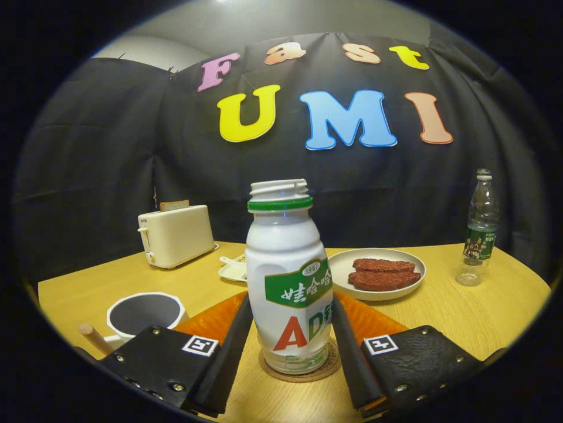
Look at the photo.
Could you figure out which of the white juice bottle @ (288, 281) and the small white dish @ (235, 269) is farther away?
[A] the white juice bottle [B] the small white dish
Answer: B
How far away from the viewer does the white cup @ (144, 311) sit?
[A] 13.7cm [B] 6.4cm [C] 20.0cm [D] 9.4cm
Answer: A
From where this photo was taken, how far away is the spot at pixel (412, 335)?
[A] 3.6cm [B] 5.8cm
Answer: B
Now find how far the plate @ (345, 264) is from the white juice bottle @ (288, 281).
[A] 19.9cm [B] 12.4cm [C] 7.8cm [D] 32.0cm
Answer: D
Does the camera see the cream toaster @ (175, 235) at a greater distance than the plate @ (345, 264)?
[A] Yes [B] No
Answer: A
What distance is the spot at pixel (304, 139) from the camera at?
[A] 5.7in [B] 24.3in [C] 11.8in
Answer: B
